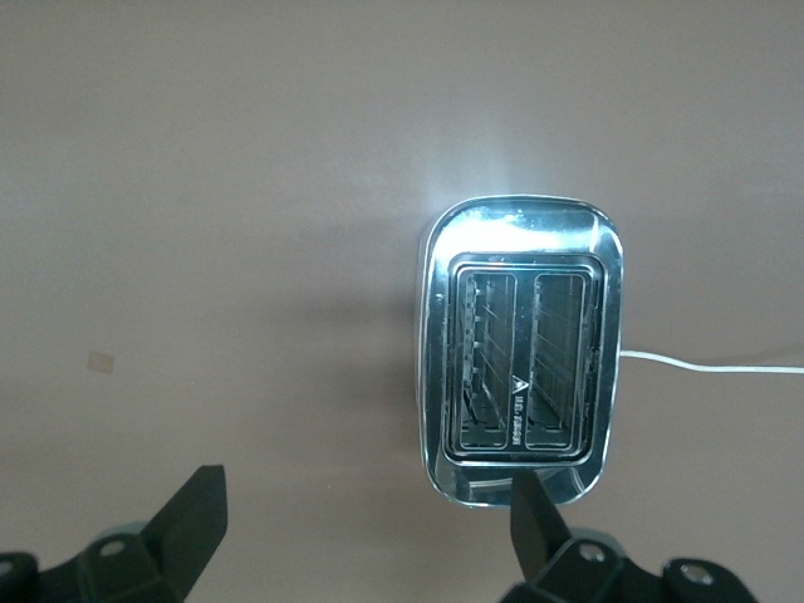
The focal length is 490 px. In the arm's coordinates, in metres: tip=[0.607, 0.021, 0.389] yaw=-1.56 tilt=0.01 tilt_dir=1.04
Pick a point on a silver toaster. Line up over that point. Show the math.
Silver toaster: pixel (521, 351)
Where the gripper would land: (395, 317)
Gap right in the image ≈ 0.102 m
Gap up in the image ≈ -0.003 m
Image right, in the arm's axes = (cos(yaw), sin(yaw)) = (cos(-1.56), sin(-1.56)) = (0.011, -1.000)
Image up, in the arm's axes = (-sin(yaw), cos(yaw)) = (1.000, 0.011)
Move = gap right * image right + gap up * image up = 0.102 * (0.011, -1.000) + (-0.003) * (1.000, 0.011) = (-0.002, -0.102) m
Goal = tip + move = (0.607, 0.021) + (-0.002, -0.102) = (0.605, -0.081) m
Distance to move = sqrt((-0.002)^2 + (-0.102)^2) = 0.102 m
Lined up already (within 0.02 m)? 0.102 >= 0.02, so no
